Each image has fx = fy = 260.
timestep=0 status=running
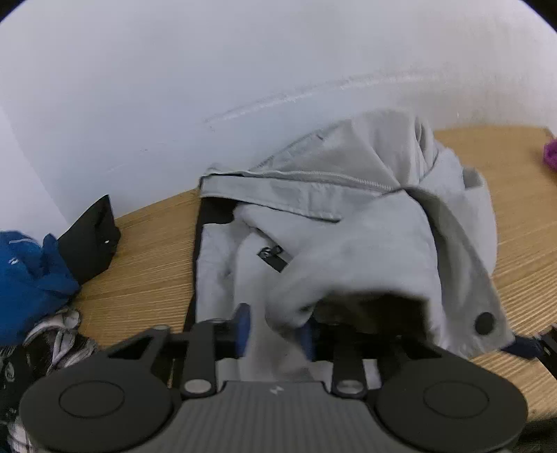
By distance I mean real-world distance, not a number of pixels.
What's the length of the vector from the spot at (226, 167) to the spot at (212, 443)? 24 inches
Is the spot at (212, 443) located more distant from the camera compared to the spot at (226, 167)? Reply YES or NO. NO
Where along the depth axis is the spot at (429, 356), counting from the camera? 3 inches
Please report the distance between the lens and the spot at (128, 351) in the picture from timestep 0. 3 inches
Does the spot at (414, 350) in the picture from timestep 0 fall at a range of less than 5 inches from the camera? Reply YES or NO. YES
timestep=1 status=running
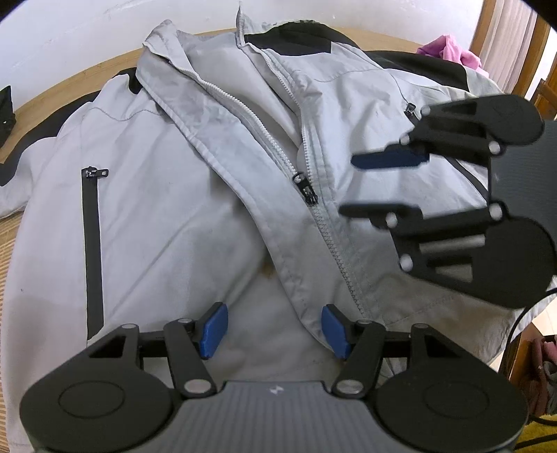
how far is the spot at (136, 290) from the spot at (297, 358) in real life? 4 inches
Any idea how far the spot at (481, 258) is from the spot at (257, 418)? 4 inches
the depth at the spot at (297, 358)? 6 inches
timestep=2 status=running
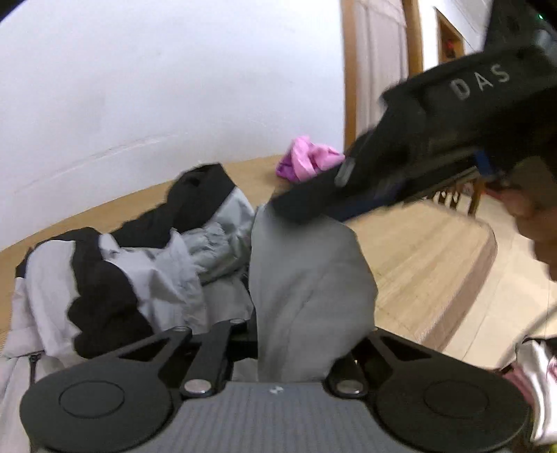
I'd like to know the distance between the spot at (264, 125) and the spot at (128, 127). 21 inches
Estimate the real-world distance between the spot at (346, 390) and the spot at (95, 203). 36 inches
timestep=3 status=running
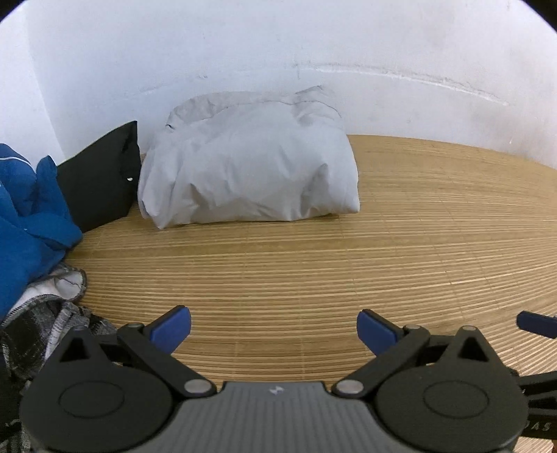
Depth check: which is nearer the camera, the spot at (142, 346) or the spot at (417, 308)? the spot at (142, 346)
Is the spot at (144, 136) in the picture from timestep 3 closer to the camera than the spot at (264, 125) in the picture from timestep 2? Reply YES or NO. YES
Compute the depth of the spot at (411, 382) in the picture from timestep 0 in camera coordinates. 2 inches
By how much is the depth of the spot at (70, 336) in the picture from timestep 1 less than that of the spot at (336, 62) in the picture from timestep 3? 11 inches
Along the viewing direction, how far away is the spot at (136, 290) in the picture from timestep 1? 6 inches
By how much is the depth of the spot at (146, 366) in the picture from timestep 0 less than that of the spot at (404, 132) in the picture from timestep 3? 17 inches
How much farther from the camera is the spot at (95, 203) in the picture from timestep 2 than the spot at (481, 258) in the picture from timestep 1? 25 inches
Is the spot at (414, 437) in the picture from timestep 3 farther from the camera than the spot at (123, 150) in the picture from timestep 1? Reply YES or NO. NO
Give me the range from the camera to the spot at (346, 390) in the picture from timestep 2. 2 inches
